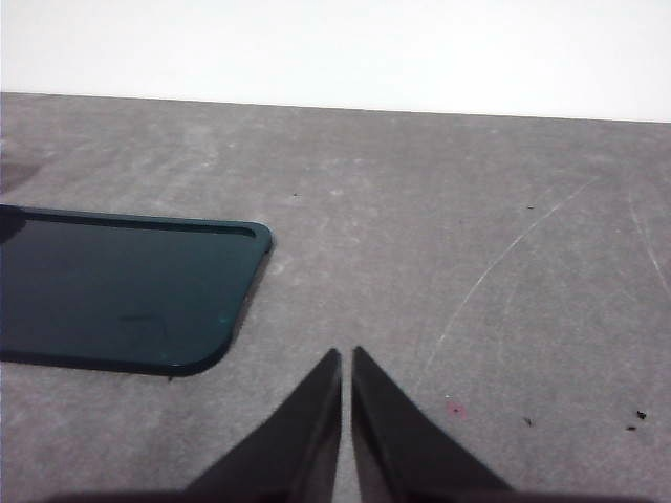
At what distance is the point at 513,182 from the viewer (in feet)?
1.61

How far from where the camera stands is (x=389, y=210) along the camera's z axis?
43.6cm

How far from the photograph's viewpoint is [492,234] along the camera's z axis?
1.328ft

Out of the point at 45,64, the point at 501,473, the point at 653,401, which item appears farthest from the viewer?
the point at 45,64

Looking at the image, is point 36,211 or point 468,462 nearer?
point 468,462

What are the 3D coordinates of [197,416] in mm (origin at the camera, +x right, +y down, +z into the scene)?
(-75, 86, 245)

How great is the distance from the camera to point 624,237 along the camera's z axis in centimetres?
40.4

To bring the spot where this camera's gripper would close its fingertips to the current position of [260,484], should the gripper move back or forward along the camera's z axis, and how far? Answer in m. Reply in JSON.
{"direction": "back", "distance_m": 0.056}

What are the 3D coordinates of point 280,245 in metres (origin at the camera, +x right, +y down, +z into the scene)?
(-0.051, -0.004, 0.383)

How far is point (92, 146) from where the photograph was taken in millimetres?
550

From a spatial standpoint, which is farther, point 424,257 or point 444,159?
point 444,159

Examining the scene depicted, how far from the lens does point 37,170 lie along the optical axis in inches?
19.42

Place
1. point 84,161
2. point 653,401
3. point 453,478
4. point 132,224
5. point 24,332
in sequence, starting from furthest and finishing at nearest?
point 84,161, point 132,224, point 24,332, point 653,401, point 453,478

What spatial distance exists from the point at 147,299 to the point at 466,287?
0.22 metres

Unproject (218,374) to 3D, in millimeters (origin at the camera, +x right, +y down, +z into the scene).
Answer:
(-71, 71, 269)

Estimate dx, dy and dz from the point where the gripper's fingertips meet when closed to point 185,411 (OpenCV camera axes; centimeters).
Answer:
(-8.4, 5.5, 12.4)

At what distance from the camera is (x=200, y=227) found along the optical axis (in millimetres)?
395

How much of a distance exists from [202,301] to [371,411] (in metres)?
0.25

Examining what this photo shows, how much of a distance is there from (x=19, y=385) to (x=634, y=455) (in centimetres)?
32.1

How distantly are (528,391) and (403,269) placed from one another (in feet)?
0.42

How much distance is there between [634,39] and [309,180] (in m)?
0.47

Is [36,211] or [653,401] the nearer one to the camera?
[653,401]

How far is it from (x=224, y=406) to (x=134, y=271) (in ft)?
0.48

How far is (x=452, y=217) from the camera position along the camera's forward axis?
427 mm

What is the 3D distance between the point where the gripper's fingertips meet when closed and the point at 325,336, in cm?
17.4

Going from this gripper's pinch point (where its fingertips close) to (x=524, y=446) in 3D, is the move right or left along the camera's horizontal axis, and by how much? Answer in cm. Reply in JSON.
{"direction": "right", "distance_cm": 8.8}

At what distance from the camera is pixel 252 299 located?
12.79 inches
